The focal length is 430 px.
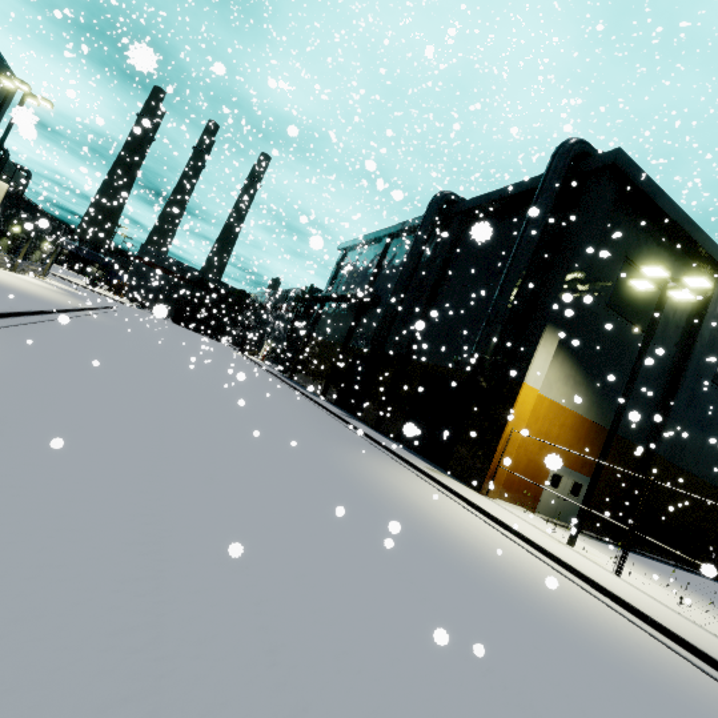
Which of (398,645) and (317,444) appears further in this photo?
(317,444)

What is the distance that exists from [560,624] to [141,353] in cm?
1737

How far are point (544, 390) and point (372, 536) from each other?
14.1 meters

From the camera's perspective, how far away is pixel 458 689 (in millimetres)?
4346

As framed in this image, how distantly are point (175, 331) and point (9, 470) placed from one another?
45.5 meters

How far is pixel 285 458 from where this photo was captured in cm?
1069

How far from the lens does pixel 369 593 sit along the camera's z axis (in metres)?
5.51

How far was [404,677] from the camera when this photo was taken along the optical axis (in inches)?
162

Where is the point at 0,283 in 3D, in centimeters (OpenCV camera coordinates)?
(-1657, -352, 1926)

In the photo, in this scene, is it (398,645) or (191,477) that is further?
(191,477)

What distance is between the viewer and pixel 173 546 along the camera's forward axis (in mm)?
4614

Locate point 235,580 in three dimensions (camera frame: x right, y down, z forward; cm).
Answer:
(-130, 230, 448)

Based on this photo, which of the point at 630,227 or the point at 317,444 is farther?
the point at 630,227

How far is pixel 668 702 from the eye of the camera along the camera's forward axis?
245 inches

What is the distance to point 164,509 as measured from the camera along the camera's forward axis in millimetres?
5329

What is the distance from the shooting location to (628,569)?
14.9 metres

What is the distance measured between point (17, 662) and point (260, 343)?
207ft

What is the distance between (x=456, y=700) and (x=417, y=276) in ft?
92.2

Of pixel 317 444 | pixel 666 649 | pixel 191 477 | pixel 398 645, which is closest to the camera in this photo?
pixel 398 645

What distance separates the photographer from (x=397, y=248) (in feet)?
116

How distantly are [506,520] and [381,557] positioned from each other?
8782 mm

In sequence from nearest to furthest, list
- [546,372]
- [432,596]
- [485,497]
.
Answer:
[432,596] → [485,497] → [546,372]

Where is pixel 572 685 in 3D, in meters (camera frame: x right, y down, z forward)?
(2.65, 4.05, 5.46)
